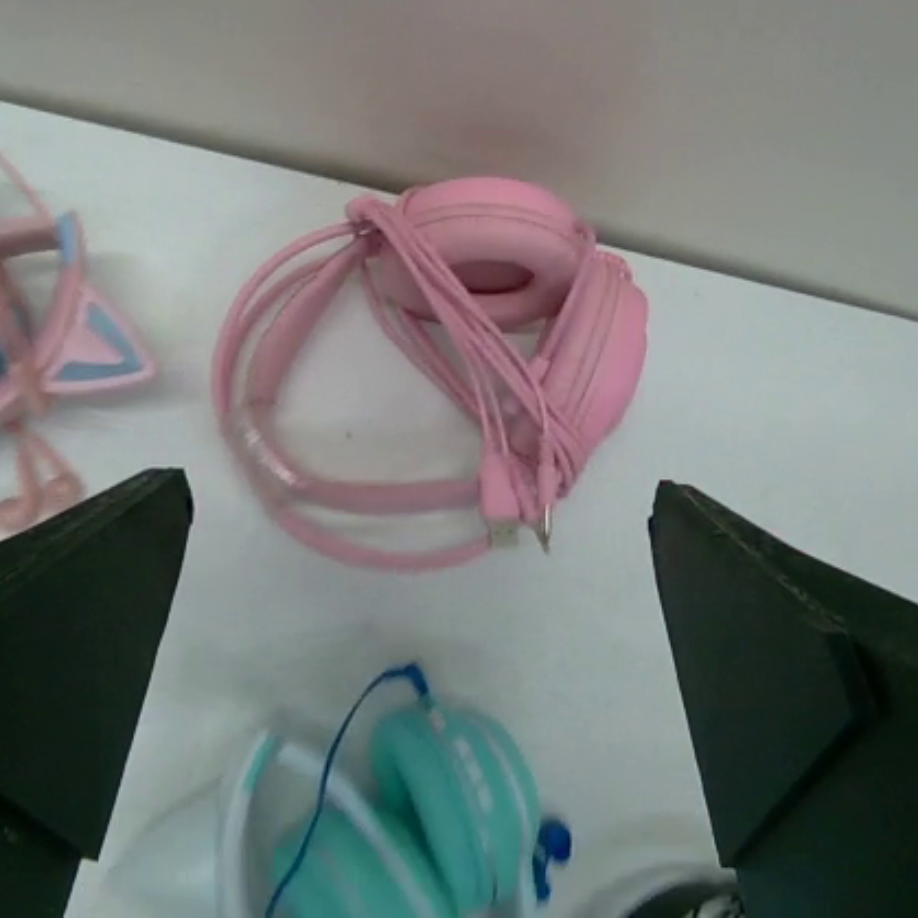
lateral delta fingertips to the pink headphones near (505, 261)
Right by 1.2 inches
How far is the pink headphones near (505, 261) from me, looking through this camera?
16.1 inches
